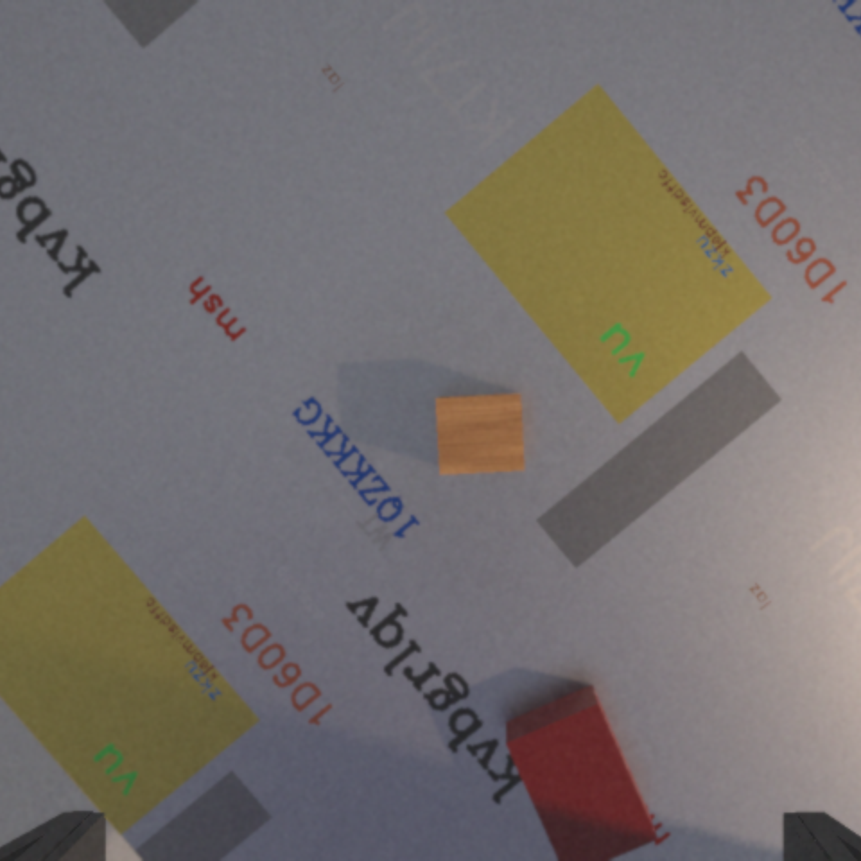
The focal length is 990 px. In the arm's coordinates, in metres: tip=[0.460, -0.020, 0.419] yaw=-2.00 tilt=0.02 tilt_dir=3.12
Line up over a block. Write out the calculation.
Block: pixel (479, 433)
Where the gripper would land: (483, 524)
Offset right in the image ≈ 0.000 m
Offset up in the image ≈ 0.045 m
Image right, in the arm's axes = (cos(yaw), sin(yaw)) = (cos(-2.00), sin(-2.00)) = (-0.416, -0.909)
Image up, in the arm's axes = (-sin(yaw), cos(yaw)) = (0.909, -0.416)
Move = offset right × image right + offset up × image up = 0.000 × (-0.416, -0.909) + 0.045 × (0.909, -0.416) = (0.041, -0.019) m
Goal = tip + move = (0.460, -0.020) + (0.041, -0.019) = (0.501, -0.039) m
Distance to move = √(0.041² + (-0.019)²) = 0.045 m
Lined up before the move (within 0.02 m)? 0.045 ≥ 0.02, so no
